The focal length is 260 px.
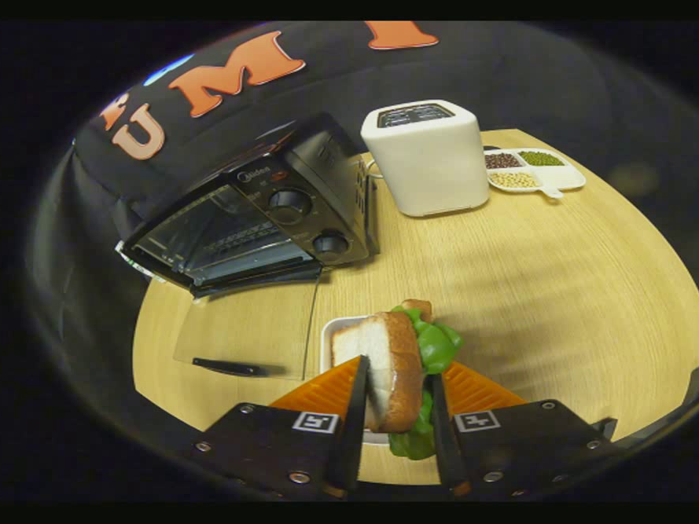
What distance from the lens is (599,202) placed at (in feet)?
0.675

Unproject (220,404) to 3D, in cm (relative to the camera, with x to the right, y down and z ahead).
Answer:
(-21.0, 23.7, 29.6)

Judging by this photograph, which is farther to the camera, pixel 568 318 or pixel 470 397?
pixel 568 318

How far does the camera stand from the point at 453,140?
21.7 cm

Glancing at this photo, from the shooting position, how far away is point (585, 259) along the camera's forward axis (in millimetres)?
178

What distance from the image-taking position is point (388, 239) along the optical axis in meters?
0.313

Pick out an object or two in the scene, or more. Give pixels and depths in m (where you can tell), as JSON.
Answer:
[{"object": "white plate", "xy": [329, 331], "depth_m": 0.213}, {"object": "bench", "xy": [541, 293], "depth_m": 0.185}, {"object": "sandwich", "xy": [395, 371], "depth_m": 0.100}, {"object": "toaster oven", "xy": [258, 214]}]

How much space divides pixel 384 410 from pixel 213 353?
372 millimetres

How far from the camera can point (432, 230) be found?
0.291 m

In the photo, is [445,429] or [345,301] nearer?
[445,429]

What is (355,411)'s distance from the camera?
82 mm

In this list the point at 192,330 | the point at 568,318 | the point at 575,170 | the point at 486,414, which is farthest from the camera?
the point at 192,330

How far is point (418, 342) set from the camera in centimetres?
11.5

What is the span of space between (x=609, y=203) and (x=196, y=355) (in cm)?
70.6

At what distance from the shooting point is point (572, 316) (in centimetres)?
15.6

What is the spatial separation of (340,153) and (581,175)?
1.131ft

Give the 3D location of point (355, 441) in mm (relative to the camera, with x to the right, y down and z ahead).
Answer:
(-2, 66, 64)

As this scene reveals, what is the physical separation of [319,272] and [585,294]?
293 millimetres
